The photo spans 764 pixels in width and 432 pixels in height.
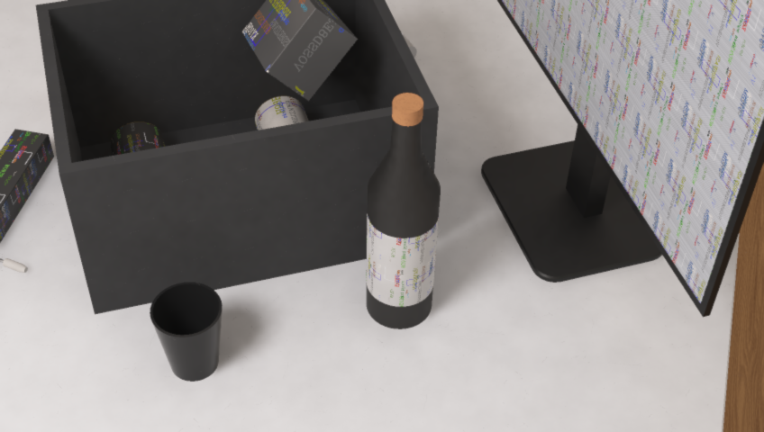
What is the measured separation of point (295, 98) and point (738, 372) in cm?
105.1

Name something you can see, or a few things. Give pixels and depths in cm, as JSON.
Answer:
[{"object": "monitor", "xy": [650, 131], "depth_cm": 116.5}, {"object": "plug", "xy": [13, 265], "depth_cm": 133.4}]

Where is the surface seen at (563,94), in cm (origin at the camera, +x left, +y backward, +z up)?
(-21.7, -136.2, 14.6)

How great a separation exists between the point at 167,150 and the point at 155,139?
10.19 inches

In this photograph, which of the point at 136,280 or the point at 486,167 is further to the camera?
the point at 486,167

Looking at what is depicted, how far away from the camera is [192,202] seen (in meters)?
1.218

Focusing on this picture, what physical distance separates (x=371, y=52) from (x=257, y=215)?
287mm

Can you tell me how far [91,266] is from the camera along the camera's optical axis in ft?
4.076

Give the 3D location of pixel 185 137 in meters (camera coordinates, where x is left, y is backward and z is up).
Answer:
(0.260, -1.506, 0.104)

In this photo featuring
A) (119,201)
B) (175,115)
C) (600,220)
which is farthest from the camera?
(175,115)

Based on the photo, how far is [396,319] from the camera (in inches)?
50.27

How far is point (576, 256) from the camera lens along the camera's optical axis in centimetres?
135.9

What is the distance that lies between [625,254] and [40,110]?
0.798 metres

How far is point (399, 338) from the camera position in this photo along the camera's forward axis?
4.200 ft

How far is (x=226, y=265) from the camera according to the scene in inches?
51.24

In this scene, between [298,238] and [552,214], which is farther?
[552,214]

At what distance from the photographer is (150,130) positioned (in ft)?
4.670

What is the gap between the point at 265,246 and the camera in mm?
1298
